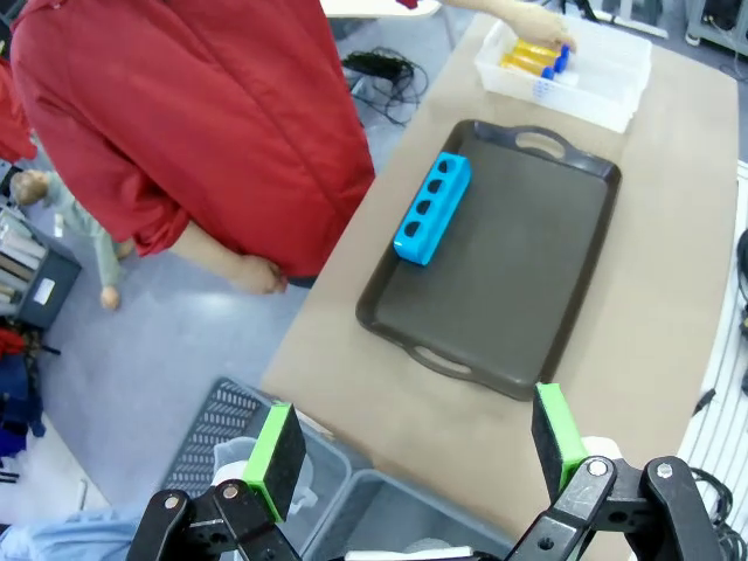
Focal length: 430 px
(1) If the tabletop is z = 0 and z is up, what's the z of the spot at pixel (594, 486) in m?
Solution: 0.476 meters
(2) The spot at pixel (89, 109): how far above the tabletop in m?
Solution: 0.371 meters
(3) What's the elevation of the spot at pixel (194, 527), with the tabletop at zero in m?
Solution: 0.491 meters
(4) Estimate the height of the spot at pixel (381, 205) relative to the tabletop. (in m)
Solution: 0.000 meters
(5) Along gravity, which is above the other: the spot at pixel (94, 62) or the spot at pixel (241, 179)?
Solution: the spot at pixel (94, 62)
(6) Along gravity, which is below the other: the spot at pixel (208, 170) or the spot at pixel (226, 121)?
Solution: the spot at pixel (208, 170)
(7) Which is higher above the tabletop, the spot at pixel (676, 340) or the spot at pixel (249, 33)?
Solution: the spot at pixel (249, 33)
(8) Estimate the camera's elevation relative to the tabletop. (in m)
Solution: 0.575 meters
